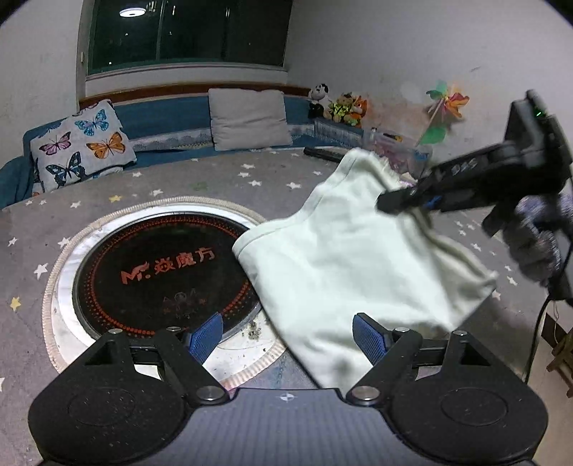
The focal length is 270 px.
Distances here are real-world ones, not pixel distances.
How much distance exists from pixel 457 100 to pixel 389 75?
63.4 centimetres

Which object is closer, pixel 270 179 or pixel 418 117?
pixel 270 179

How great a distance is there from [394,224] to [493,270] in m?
0.281

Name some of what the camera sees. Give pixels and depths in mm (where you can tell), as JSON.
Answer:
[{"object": "pale green garment", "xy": [358, 258]}, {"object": "round cooktop", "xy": [161, 272], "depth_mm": 264}]

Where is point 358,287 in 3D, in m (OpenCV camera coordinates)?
(0.060, 0.032, 0.218)

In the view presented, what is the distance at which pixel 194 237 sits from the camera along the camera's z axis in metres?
0.324

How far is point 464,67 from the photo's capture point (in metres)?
1.035

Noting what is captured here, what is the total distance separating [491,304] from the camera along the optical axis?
27.4cm

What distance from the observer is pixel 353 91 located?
6.096 ft

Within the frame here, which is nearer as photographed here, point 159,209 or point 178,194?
point 159,209

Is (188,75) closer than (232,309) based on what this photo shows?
No

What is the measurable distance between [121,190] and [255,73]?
2544 mm

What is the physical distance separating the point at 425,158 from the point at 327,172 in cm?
127.2

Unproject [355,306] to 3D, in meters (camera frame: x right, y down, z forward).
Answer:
(0.055, 0.046, 0.209)

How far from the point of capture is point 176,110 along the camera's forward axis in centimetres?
153.3

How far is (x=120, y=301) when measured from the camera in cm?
22.2

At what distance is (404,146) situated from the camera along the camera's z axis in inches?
55.25

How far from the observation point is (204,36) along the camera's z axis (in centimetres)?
188.2
